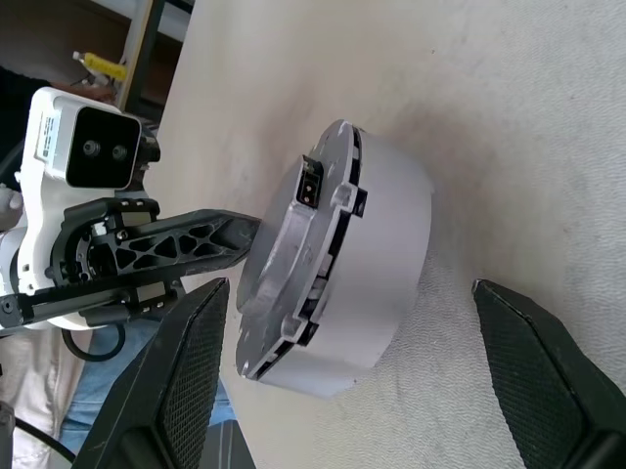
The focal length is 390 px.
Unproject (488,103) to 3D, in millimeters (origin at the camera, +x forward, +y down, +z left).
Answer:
(119, -40, -55)

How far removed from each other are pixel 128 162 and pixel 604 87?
0.202 meters

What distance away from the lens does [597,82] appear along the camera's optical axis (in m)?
0.095

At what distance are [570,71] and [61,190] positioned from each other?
209 mm

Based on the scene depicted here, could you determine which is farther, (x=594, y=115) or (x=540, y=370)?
(x=594, y=115)

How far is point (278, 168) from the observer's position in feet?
0.765

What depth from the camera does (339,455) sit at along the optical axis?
0.483 feet

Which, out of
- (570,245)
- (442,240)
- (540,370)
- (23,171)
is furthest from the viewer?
(23,171)

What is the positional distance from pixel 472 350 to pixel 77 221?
0.169 meters

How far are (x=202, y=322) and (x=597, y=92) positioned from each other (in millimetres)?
108

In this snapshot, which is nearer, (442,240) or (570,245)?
(570,245)

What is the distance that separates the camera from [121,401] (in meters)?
0.063

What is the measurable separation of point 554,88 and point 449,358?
80mm

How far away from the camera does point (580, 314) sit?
0.089 meters

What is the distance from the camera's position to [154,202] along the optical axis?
0.666 feet

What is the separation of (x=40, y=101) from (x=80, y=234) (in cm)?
6.5

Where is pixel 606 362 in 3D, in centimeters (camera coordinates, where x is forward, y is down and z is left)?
(8.4, 2.9, -6.5)

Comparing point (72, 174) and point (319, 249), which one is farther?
point (72, 174)

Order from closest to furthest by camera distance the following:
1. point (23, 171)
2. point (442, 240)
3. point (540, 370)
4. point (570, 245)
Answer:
point (540, 370) → point (570, 245) → point (442, 240) → point (23, 171)

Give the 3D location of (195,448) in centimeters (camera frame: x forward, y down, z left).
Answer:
(7.0, 4.0, 2.1)

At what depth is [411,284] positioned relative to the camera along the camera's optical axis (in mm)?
96

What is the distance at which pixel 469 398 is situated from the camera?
0.352 ft

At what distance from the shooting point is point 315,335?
91 millimetres
